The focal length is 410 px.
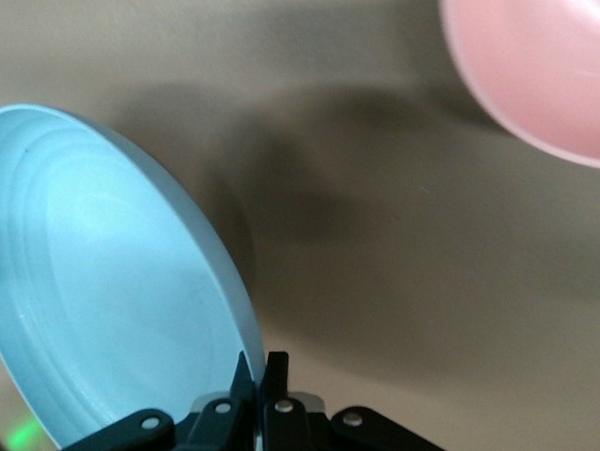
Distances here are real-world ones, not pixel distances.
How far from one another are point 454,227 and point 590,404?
0.135 m

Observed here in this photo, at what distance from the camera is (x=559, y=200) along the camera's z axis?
212 mm

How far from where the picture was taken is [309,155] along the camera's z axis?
260mm

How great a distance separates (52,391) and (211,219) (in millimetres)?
150

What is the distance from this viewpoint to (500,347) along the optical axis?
258 millimetres

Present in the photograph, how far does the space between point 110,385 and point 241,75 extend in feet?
0.637

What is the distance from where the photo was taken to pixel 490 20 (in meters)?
0.168

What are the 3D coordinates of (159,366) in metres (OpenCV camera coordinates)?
(-0.069, 0.069, 0.202)

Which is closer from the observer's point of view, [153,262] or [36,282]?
[153,262]

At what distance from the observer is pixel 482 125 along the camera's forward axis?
0.693 feet

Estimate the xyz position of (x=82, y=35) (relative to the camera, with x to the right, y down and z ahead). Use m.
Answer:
(-0.160, -0.140, 0.297)

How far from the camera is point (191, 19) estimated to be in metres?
0.256

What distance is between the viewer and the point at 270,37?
24.0 centimetres

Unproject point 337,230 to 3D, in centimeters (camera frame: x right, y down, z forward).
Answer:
(2.5, 0.3, 27.3)

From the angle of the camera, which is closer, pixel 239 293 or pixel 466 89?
pixel 239 293

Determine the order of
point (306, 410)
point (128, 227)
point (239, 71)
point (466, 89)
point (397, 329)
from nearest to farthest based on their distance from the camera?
point (306, 410) < point (128, 227) < point (466, 89) < point (239, 71) < point (397, 329)

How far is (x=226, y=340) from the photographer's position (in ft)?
0.563

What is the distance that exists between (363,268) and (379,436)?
0.582ft

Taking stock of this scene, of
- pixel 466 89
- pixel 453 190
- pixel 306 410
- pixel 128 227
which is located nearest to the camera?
pixel 306 410

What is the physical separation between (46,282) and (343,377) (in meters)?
0.220

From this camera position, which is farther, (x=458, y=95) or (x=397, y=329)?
(x=397, y=329)

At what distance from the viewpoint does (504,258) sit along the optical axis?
23.5 cm

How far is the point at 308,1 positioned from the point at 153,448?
0.218m
